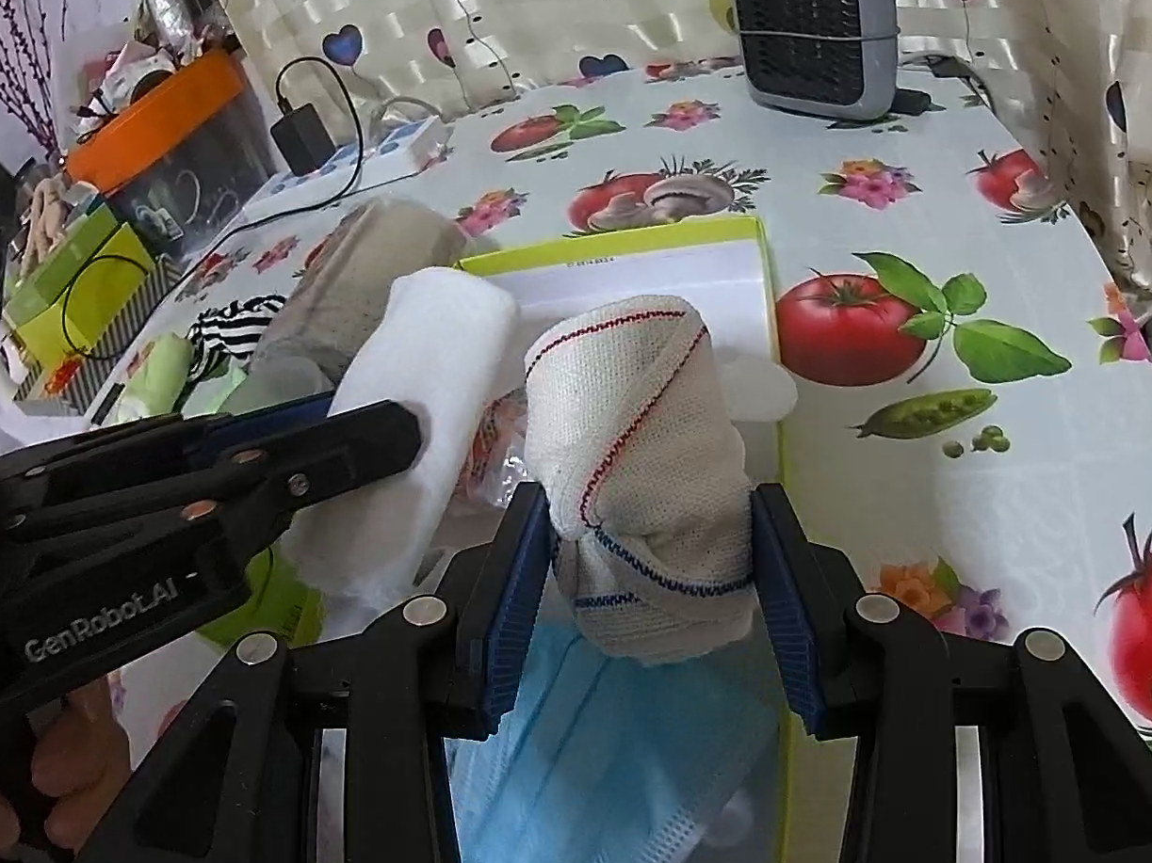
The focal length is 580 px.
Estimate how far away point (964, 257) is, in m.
0.24
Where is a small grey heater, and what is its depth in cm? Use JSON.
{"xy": [817, 17], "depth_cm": 31.3}
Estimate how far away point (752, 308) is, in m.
0.25
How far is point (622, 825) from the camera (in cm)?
9.7
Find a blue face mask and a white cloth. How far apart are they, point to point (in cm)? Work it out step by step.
Blue face mask: pixel (612, 760), depth ≈ 10.9 cm
White cloth: pixel (634, 446), depth ≈ 11.1 cm
Gap across the image ≈ 7.6 cm
Depth gap = 11.1 − 10.9 = 0.2 cm
Straight-line distance = √(gap across the image² + depth gap²) = √(7.6² + 0.2²) = 7.6 cm
